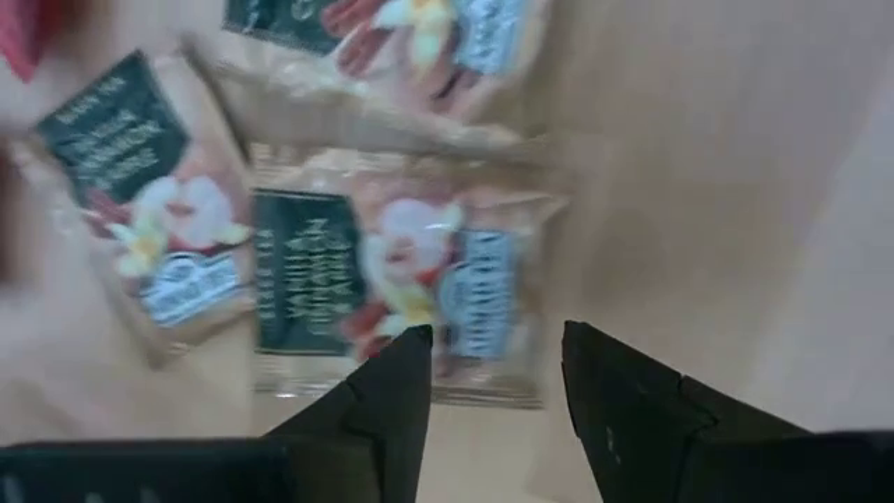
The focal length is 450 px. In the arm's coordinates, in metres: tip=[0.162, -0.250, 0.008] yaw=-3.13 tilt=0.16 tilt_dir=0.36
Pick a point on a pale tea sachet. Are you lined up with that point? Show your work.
Pale tea sachet: pixel (391, 285)
Spot straight below the gripper: (495, 308)
Error right in the image ~ -0.028 m
Error up in the image ~ 0.006 m
Image right, in the arm's axes = (cos(yaw), sin(yaw)) = (cos(-3.13), sin(-3.13)) = (-1.000, -0.012)
Image up, in the arm's axes = (-sin(yaw), cos(yaw)) = (0.012, -1.000)
Move = error right * image right + error up * image up = -0.028 * (-1.000, -0.012) + 0.006 * (0.012, -1.000) = (0.028, -0.006) m
Goal = tip + move = (0.162, -0.250) + (0.028, -0.006) = (0.190, -0.256) m
Length of the move = sqrt(0.028**2 + (-0.006)**2) = 0.029 m
Lined up (within 0.02 m)? 0.029 >= 0.02, so no
